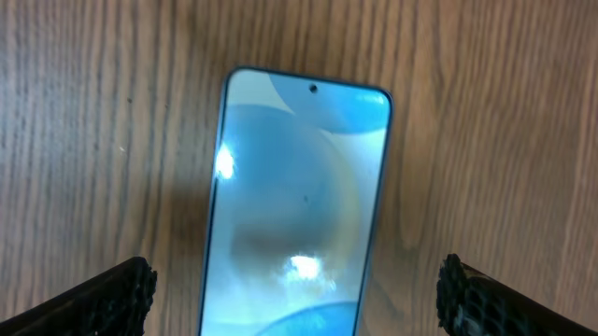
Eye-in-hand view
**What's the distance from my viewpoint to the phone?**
14.1 cm

